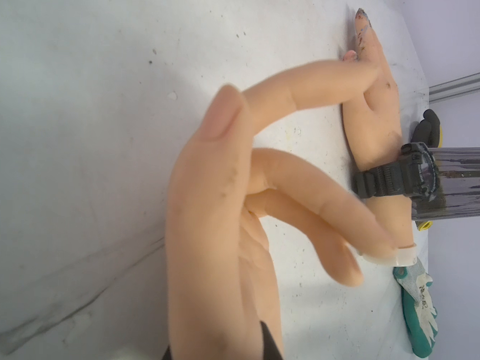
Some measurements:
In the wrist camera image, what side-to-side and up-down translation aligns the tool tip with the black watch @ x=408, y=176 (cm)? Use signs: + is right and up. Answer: (16.8, 0.7)
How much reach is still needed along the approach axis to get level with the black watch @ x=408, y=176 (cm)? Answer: 14.0
